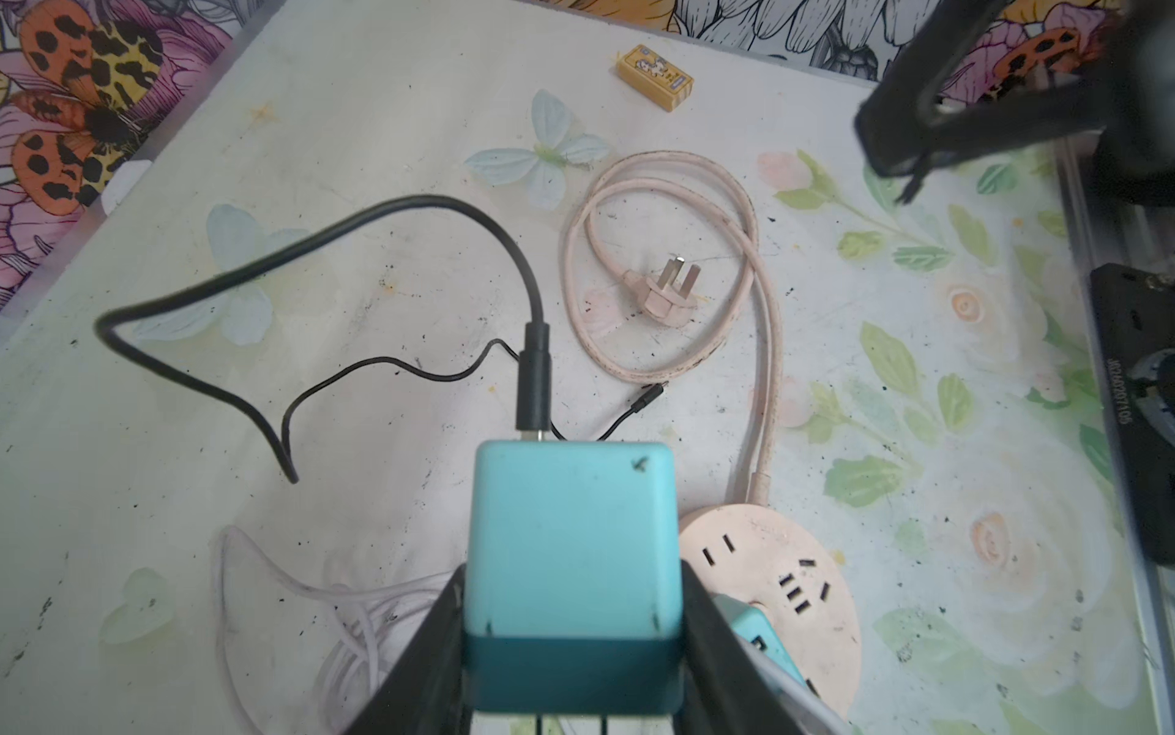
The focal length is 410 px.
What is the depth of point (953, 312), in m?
0.30
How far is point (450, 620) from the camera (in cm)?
7.6
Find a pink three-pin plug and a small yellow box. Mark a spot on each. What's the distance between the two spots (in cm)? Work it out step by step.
Pink three-pin plug: at (667, 296), depth: about 26.1 cm
Small yellow box: at (654, 76), depth: about 35.1 cm
Difference across the image: about 18.7 cm
Depth difference = 35.1 - 26.1 = 9.0 cm
Distance = sqrt(difference across the image^2 + depth difference^2) = sqrt(18.7^2 + 9.0^2) = 20.8 cm
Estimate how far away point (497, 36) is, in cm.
38.3
